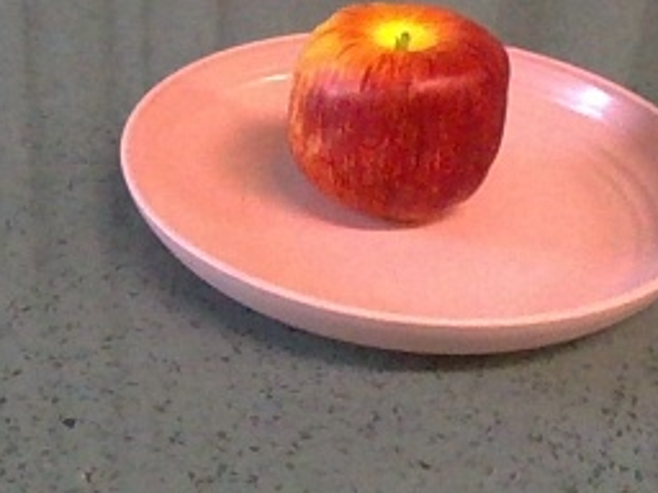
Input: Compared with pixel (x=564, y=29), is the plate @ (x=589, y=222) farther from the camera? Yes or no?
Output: no
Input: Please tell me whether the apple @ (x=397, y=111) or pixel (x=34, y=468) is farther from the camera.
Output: the apple @ (x=397, y=111)
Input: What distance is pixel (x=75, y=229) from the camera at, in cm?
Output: about 34.2 cm
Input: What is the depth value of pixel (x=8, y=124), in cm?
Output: about 40.6 cm
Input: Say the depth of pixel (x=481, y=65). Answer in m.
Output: about 0.318 m
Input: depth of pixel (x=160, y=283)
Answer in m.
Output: about 0.319 m
